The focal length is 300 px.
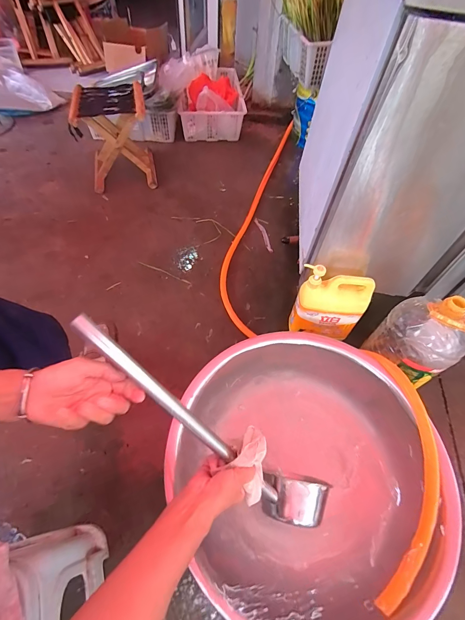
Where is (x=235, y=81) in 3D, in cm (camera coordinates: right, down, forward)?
(1.4, -120.0, 159.9)

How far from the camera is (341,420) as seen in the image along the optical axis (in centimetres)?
68.6

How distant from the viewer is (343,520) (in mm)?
576

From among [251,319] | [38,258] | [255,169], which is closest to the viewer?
[251,319]

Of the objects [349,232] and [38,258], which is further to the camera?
[38,258]

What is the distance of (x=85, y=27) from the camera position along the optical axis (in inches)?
76.12

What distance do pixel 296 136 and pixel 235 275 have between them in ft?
3.030

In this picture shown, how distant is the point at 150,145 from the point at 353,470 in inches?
68.60

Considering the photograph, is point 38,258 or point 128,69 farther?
point 128,69

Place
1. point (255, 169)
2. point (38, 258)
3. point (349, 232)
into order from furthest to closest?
point (255, 169)
point (38, 258)
point (349, 232)

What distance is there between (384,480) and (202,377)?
428 mm

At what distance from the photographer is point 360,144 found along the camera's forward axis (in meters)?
0.558

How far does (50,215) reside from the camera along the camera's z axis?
1.253 meters

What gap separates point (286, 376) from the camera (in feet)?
2.379

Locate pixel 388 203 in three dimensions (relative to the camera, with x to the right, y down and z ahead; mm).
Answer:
(329, -226, 644)

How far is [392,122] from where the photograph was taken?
51.3 cm

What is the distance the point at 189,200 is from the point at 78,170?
54.1 cm

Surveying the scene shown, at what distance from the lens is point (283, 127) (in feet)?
5.539

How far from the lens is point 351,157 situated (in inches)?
22.95

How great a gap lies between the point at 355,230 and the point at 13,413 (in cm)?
70.9

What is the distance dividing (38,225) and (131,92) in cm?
65.7

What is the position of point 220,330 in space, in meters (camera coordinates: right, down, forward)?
(-0.037, 0.066, 0.958)
